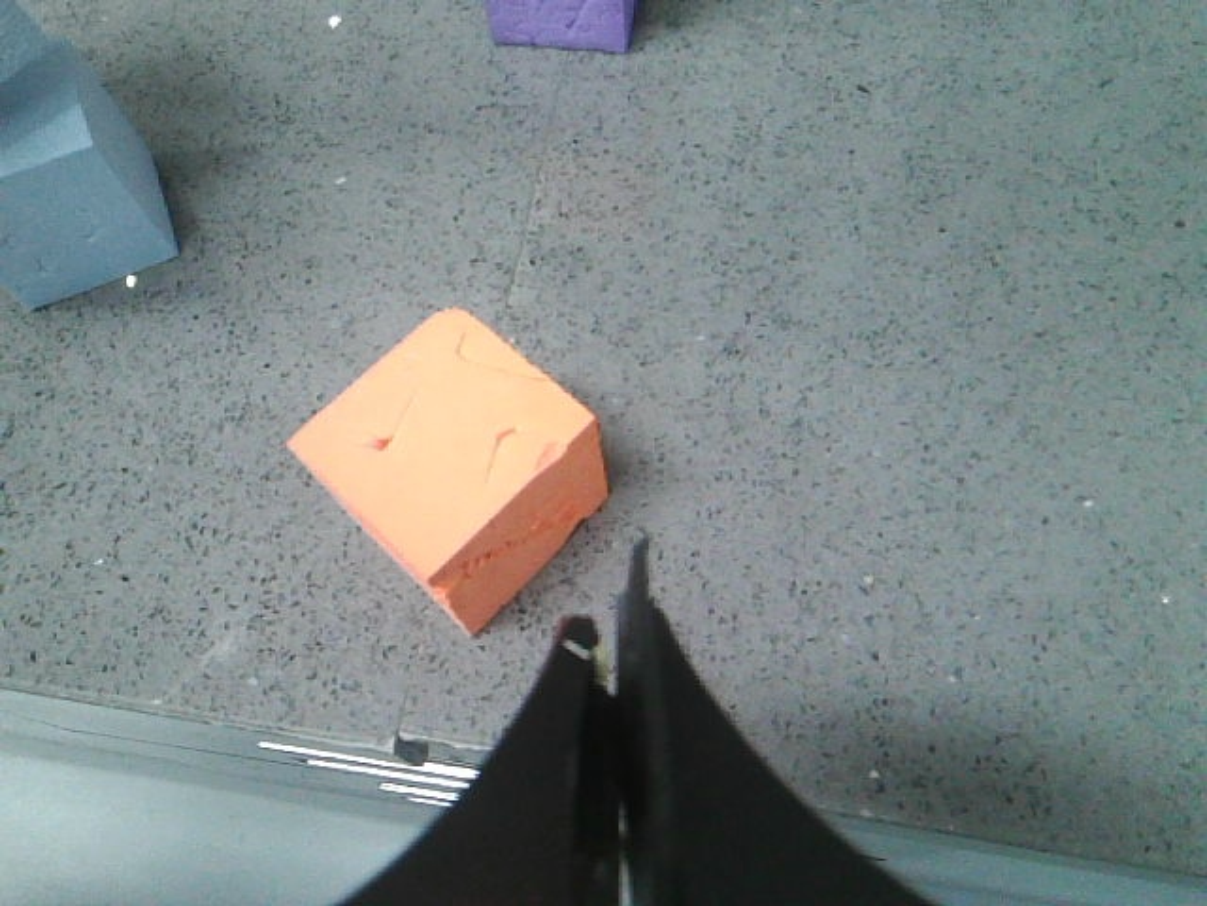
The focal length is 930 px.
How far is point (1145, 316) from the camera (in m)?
0.32
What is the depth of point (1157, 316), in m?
0.32
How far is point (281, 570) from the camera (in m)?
0.30
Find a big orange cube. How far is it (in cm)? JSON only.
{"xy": [455, 448], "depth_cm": 25.1}
